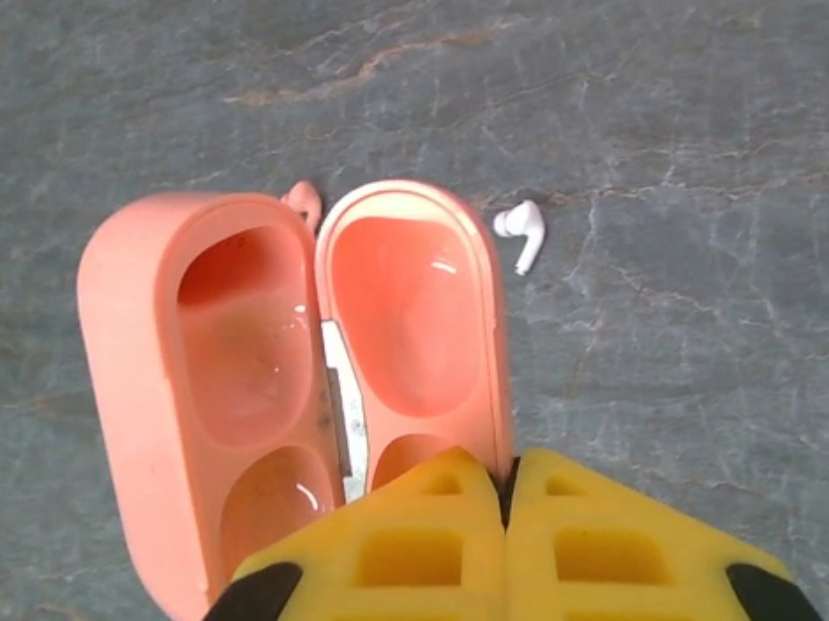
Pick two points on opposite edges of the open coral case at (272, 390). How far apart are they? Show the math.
True size ≈ 5.1 cm
Edge pixels: (101, 426), (505, 343)
Size in the image = √((505 - 101)² + (426 - 343)²) = 412 px
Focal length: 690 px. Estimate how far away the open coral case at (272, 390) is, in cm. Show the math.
Distance from the camera = focal length · true size / size in the image = 690 · 5.1 / 412 = 8.5 cm
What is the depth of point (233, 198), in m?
0.078
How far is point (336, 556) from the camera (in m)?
0.064
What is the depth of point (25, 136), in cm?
46.8
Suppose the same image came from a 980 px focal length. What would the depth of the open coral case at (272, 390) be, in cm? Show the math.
Distance from the camera = focal length · true size / size in the image = 980 · 5.1 / 412 = 12.1 cm
